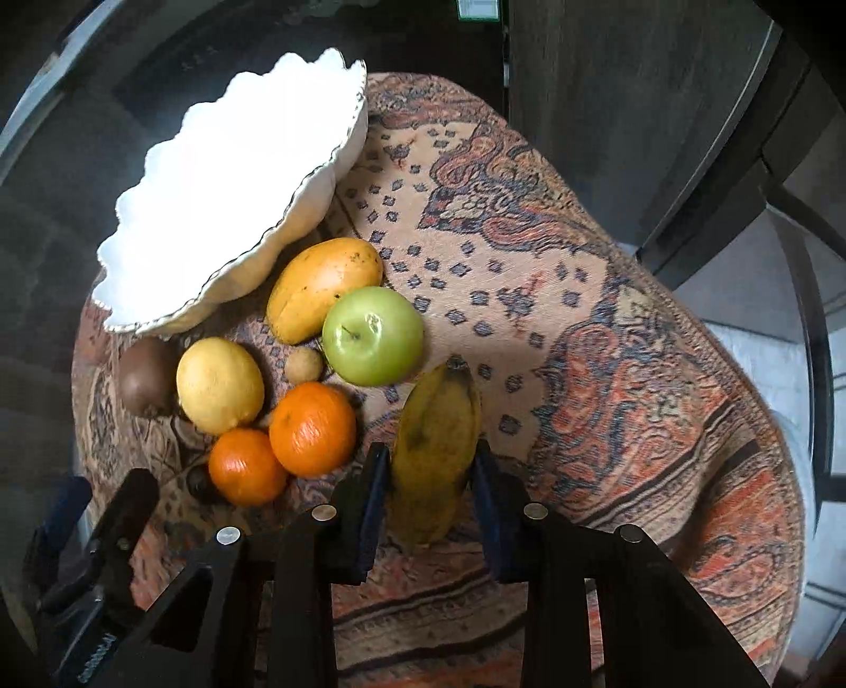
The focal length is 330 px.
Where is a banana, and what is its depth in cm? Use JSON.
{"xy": [439, 431], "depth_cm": 9.9}
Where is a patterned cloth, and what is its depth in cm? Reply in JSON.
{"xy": [621, 412], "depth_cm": 15.2}
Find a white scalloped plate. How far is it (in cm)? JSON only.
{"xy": [201, 235], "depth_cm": 22.5}
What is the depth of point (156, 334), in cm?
15.0
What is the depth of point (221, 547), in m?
0.056
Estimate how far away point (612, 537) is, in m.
0.062
